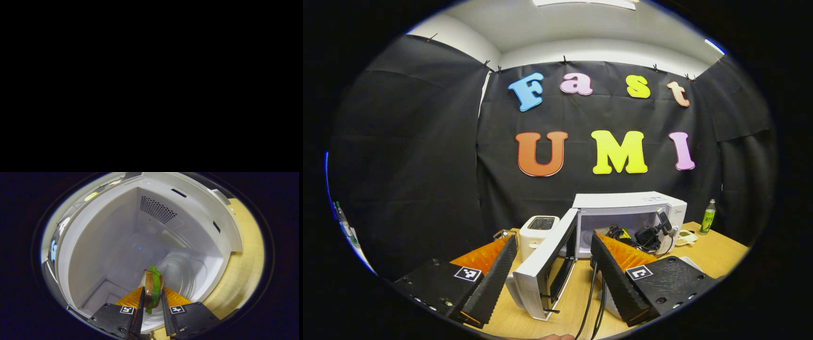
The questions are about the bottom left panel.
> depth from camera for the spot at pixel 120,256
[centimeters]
32.3 centimeters.
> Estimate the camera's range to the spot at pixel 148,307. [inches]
Maybe 4.3 inches.
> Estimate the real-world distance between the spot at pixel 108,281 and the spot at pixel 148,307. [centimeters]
27.2 centimeters or so.
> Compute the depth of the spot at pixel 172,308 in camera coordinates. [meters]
0.061 meters.
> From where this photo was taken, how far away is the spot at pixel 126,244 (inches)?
Estimated at 12.7 inches.
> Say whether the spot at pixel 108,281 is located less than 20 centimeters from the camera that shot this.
nope
